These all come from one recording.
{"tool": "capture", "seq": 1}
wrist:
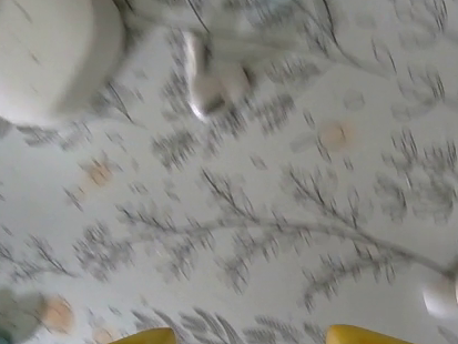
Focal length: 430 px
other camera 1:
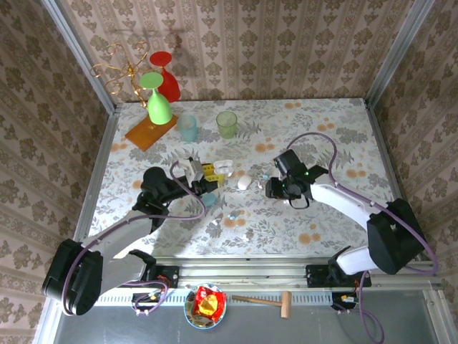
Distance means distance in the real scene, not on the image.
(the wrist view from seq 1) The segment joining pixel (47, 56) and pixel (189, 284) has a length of 3.9 inches.
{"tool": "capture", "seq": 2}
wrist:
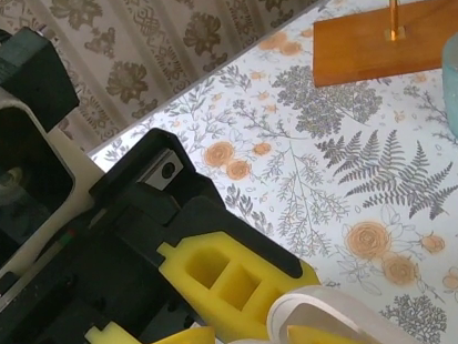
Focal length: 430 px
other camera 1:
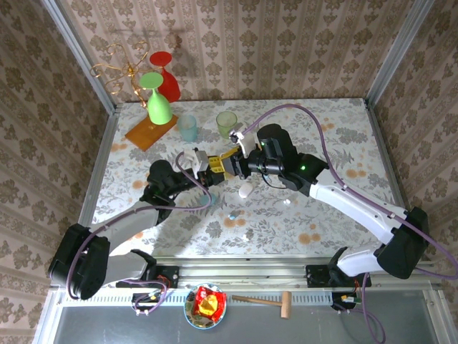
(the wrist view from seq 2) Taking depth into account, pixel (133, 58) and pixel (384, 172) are 16.3 inches apart.
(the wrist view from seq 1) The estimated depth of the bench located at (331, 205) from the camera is 6.0 inches.
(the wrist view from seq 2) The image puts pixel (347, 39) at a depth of 22.7 inches.
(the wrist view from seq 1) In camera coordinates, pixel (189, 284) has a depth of 6.8 inches.
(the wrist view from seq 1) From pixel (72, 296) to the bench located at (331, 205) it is 4.8 inches.
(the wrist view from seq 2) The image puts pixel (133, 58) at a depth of 26.2 inches.
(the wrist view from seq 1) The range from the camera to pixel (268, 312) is 6.4 inches.
